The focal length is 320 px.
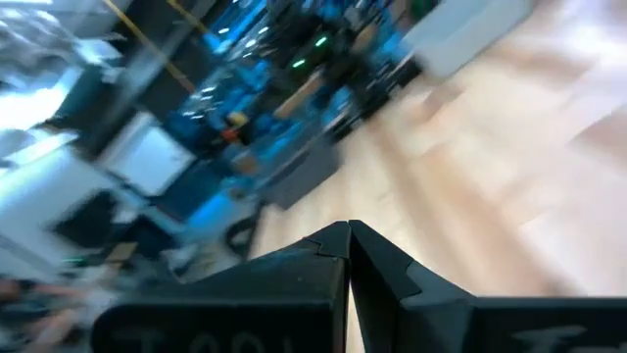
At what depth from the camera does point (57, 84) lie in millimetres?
3938

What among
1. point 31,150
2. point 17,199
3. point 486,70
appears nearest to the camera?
point 486,70

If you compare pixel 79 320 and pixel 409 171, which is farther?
pixel 79 320

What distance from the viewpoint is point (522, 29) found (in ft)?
1.62

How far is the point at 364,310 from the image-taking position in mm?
82

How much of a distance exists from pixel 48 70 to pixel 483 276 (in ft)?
16.98

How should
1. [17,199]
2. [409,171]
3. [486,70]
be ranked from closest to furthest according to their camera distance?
[409,171] → [486,70] → [17,199]

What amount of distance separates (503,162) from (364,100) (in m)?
0.43

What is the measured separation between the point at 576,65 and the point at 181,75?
4617mm

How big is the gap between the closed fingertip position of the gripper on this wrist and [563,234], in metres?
0.22

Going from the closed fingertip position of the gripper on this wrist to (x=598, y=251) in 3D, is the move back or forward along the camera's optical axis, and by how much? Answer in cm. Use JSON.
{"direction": "forward", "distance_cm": 10.2}

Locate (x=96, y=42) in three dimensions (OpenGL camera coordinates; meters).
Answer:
(-2.827, 1.760, -4.032)

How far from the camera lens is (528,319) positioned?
0.04 metres

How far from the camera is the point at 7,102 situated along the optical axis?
374.3 centimetres

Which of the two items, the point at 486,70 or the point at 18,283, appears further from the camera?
the point at 18,283

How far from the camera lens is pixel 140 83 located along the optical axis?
4.25 metres

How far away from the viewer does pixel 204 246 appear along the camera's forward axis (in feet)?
13.92

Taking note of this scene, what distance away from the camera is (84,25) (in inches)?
155.45

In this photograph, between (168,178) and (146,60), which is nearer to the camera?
(146,60)

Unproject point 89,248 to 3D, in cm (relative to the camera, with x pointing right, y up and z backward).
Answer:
(-261.8, -79.2, -362.4)

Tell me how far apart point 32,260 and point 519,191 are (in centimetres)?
486.5

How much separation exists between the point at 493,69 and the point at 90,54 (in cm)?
501.3

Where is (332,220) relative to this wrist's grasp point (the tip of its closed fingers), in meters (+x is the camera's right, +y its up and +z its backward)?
(0.016, -0.046, -0.404)

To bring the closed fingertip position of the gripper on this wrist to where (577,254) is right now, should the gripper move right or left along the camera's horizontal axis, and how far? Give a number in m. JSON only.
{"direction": "right", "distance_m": 0.172}

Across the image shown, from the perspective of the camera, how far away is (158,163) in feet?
14.97

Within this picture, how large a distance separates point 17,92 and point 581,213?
5282 mm

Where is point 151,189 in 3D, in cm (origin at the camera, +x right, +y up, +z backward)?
(-244.5, -14.7, -467.2)
